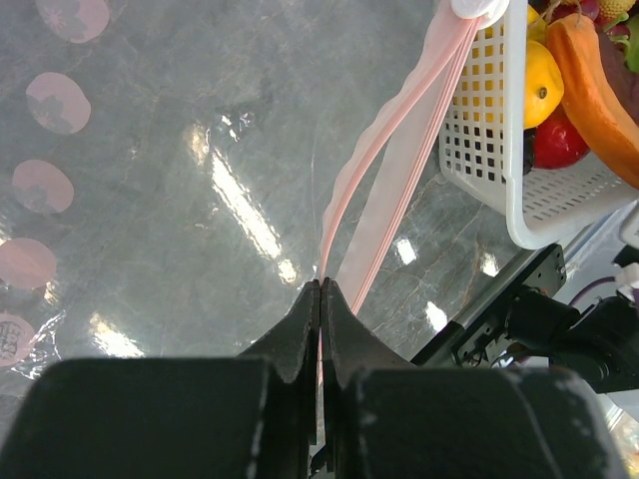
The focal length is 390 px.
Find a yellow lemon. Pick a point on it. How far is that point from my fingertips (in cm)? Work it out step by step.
Where the fingertips would meet: pixel (320, 289), depth: about 14.9 cm
Yellow lemon: pixel (544, 84), depth: about 25.1 cm
Ahead = object depth - fingertip depth = 25.1 - 14.9 = 10.2 cm
Right of the fingertips: about 14.4 cm
Down from the fingertips: about -12.0 cm
Straight-line distance = sqrt(ahead^2 + right^2 + down^2) = sqrt(10.2^2 + 14.4^2 + (-12.0)^2) = 21.3 cm
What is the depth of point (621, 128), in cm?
28.0
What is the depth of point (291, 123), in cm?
27.1
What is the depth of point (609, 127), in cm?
28.1
